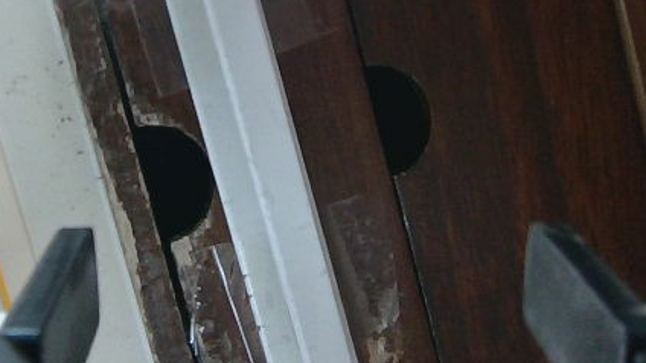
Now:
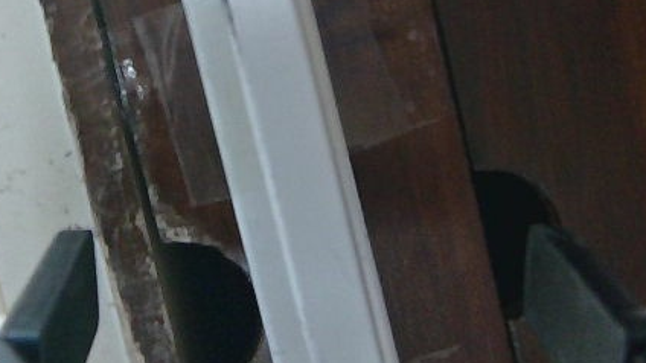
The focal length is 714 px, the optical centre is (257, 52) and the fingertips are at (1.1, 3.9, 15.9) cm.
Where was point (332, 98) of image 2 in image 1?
[263, 13]
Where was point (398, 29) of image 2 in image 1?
out of view
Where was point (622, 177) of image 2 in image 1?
[469, 69]
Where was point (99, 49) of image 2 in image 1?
out of view
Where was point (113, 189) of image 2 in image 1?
[99, 86]
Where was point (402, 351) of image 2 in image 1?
[318, 201]
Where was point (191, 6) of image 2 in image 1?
out of view
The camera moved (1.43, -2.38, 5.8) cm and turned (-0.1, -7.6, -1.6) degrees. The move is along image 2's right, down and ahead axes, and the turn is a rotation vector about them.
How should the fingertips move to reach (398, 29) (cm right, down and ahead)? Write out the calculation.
Match in image 1: out of view, so can't triangulate
Estimated depth ≈ 17.3 cm
Right of the camera = (x - centre x) * depth / focal length = (398 - 257) * 17.3 / 714 = 3.4 cm
Down from the camera = (y - centre y) * depth / focal length = (29 - 52) * 17.3 / 714 = -0.6 cm
Offset = (right, down, depth) - fingertips = (3.4, -0.6, 17.3) - (1.1, 3.9, 15.9) = (2.3, -4.5, 1.4) cm
Between the fingers? no
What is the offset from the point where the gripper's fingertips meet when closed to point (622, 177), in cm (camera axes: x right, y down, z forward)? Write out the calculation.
Match in image 1: (469, 69)
Lens distortion: small
Without the rotation = (469, 69) rotated by (0.1, 7.6, 1.6) degrees = (576, 76)
Shift in y = 76 - 177 = -101 px
Pixels from centre = 76 - 52 = 24 px
Depth = (focal length * move down - pixels from centre * move ahead) / shift = (714 * (-2.38) - 24 * 5.8) / (-101) = (-1699.32 - 139.2) / (-101) = -1838.52 / (-101) = 18.2 cm
Right of the camera = (x - centre x) * depth / focal length = (622 - 257) * 18.2 / 714 = 9.3 cm
Down from the camera = (y - centre y) * depth / focal length = (177 - 52) * 18.2 / 714 = 3.2 cm
Offset = (right, down, depth) - fingertips = (9.3, 3.2, 18.2) - (1.1, 3.9, 15.9) = (8.2, -0.7, 2.3) cm
Between the fingers? no
